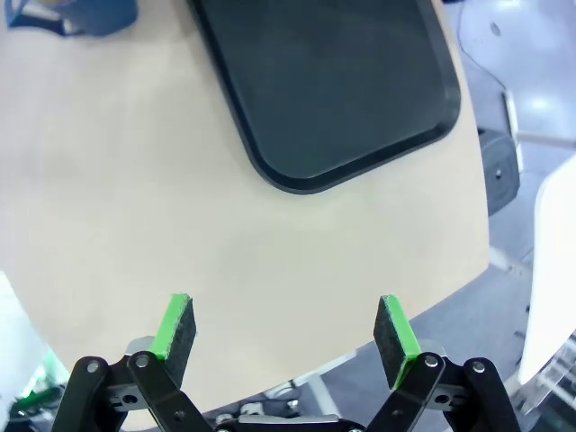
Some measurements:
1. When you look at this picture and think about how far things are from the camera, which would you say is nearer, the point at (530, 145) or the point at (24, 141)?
Going with the point at (24, 141).
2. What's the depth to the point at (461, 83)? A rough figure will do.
Around 14 inches.
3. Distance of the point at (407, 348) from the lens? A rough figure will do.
Estimated at 4 inches.
